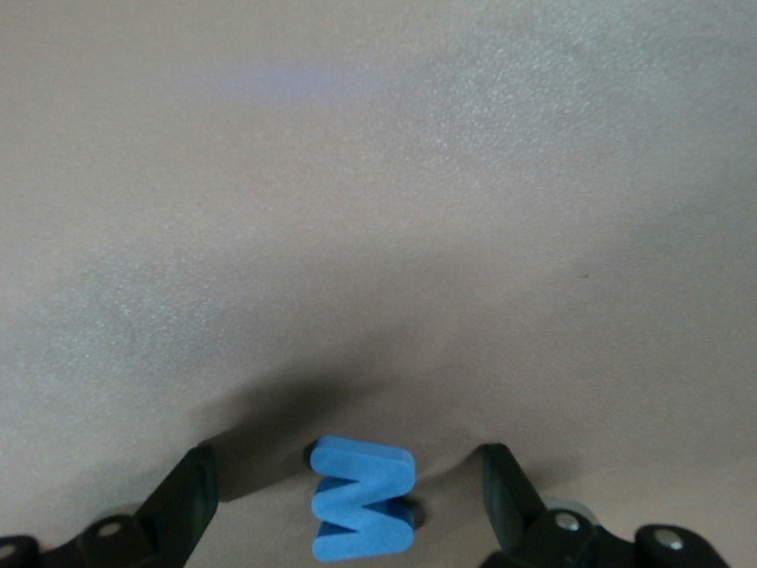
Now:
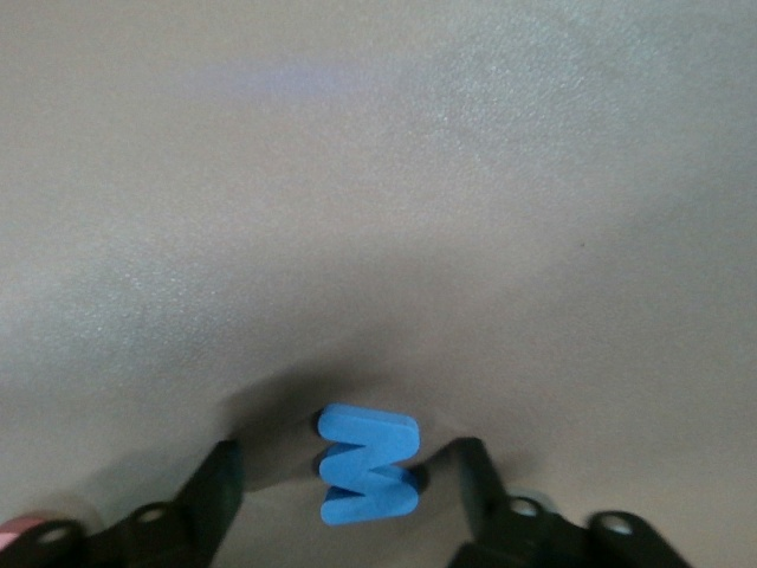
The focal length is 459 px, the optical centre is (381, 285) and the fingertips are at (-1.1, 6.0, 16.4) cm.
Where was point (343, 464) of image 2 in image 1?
[336, 500]
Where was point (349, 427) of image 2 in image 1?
[341, 462]
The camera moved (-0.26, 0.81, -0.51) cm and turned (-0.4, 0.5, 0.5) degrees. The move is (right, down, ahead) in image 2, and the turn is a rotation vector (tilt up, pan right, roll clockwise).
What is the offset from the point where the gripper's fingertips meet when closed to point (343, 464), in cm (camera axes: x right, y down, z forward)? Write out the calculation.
Match in image 1: (336, 500)
Lens distortion: small
With the camera's turn undone = (336, 500) rotated by (0.4, -0.5, -0.5) degrees = (334, 497)
Parallax in y = 497 - 464 = 33 px
Pixels from centre = 497 - 285 = 212 px
Depth = (focal length × move down - pixels from centre × move ahead) / parallax = (459 × 0.81 - 212 × (-0.51)) / 33 = (371.79 - (-108.12)) / 33 = 479.91 / 33 = 14.5 cm
Right of the camera = (x - centre x) × depth / focal length = (343 - 381) × 14.5 / 459 = -1.2 cm
Down from the camera = (y - centre y) × depth / focal length = (464 - 285) × 14.5 / 459 = 5.7 cm
Offset = (right, down, depth) - fingertips = (-1.2, 5.7, 14.5) - (-1.1, 6.0, 16.4) = (-0.1, -0.3, -1.9) cm
Between the fingers? yes
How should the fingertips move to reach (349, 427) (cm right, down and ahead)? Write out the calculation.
Match in image 1: (341, 462)
Lens distortion: small
With the camera's turn undone = (341, 462) rotated by (0.4, -0.5, -0.5) degrees = (339, 459)
Parallax in y = 459 - 427 = 32 px
Pixels from centre = 459 - 285 = 174 px
Depth = (focal length × move down - pixels from centre × move ahead) / parallax = (459 × 0.81 - 174 × (-0.51)) / 32 = (371.79 - (-88.74)) / 32 = 460.53 / 32 = 14.4 cm
Right of the camera = (x - centre x) × depth / focal length = (349 - 381) × 14.4 / 459 = -1.0 cm
Down from the camera = (y - centre y) × depth / focal length = (427 - 285) × 14.4 / 459 = 4.5 cm
Offset = (right, down, depth) - fingertips = (-1.0, 4.5, 14.4) - (-1.1, 6.0, 16.4) = (0.1, -1.5, -2.0) cm
Between the fingers? maybe
